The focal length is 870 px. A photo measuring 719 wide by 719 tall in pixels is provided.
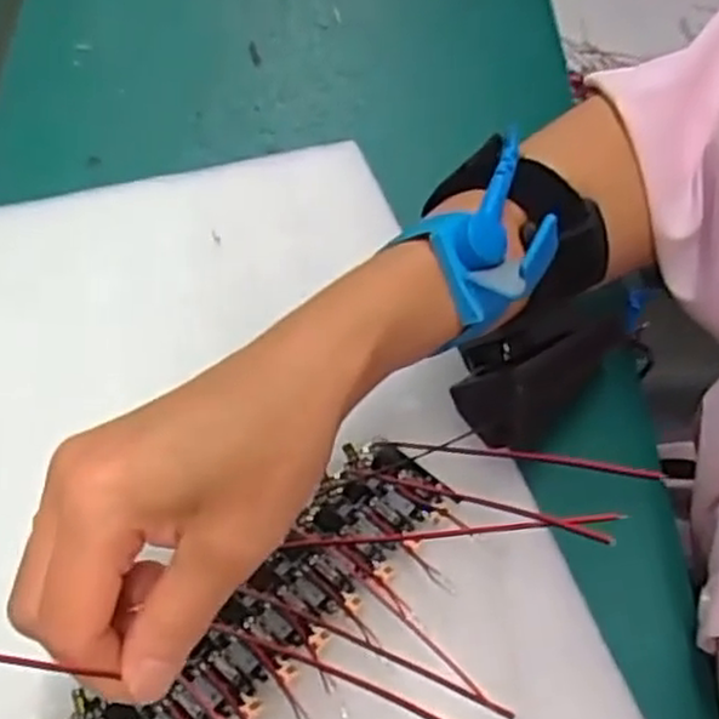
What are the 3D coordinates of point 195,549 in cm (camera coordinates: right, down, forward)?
(-4.1, 4.8, 21.4)

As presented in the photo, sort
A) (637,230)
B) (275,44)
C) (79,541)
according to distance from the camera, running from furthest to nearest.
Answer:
(275,44) > (637,230) > (79,541)

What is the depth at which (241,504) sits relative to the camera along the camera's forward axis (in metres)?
0.214

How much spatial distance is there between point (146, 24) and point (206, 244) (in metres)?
0.179

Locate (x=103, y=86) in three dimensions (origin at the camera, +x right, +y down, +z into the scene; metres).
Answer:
(-0.138, -0.146, 0.471)

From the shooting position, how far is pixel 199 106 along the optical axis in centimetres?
46.4

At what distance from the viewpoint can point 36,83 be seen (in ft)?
1.542

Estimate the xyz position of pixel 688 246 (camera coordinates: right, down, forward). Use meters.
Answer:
(0.116, -0.039, 0.314)

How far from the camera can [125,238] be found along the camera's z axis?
396 mm

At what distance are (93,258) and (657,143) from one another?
0.238 meters

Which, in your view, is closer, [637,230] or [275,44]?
[637,230]

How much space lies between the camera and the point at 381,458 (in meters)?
0.326

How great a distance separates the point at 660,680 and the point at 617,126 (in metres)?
0.193

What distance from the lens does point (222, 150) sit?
441mm

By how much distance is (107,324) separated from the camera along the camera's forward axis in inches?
14.76

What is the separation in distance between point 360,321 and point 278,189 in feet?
0.623

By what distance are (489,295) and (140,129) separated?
0.261 metres

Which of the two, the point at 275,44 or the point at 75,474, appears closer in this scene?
the point at 75,474

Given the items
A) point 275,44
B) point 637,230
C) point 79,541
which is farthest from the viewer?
point 275,44

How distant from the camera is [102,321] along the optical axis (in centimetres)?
37.5

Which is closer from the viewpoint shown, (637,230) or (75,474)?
(75,474)

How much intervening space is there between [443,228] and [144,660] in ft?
0.489

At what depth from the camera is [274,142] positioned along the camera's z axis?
1.475 feet
